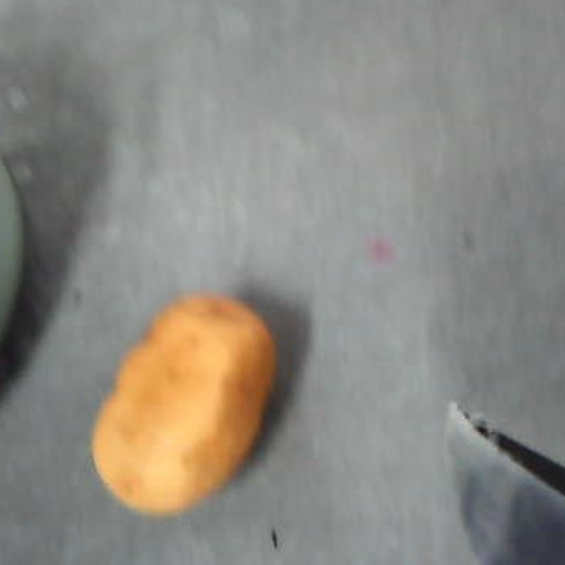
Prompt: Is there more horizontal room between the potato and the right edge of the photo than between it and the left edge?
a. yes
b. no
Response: a

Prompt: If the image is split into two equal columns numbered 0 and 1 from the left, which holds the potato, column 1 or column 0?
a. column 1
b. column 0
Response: b

